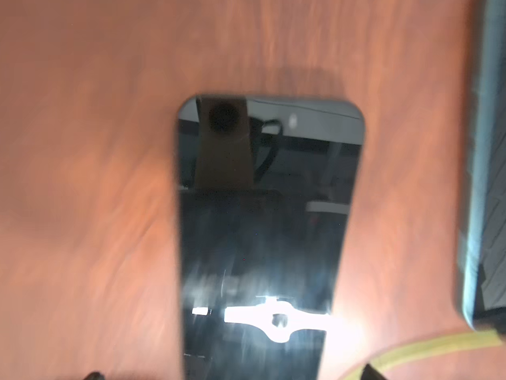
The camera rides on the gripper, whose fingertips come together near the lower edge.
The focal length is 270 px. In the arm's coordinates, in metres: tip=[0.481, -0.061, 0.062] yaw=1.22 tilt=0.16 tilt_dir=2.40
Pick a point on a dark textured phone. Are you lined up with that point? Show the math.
Dark textured phone: pixel (268, 154)
Going straight down, the gripper lands at: (229, 300)
Gap right in the image ~ 0.017 m
Gap up in the image ~ 0.069 m
Image right, in the arm's axes = (cos(yaw), sin(yaw)) = (cos(1.22), sin(1.22)) = (0.344, 0.939)
Image up, in the arm's axes = (-sin(yaw), cos(yaw)) = (-0.939, 0.344)
Move = gap right * image right + gap up * image up = 0.017 * (0.344, 0.939) + 0.069 * (-0.939, 0.344) = (-0.059, 0.040) m
New position = tip + move = (0.481, -0.061) + (-0.059, 0.040) = (0.422, -0.021) m
Length of the move = sqrt((-0.059)**2 + 0.040**2) = 0.071 m
Lined up (within 0.02 m)? 0.071 >= 0.02, so no
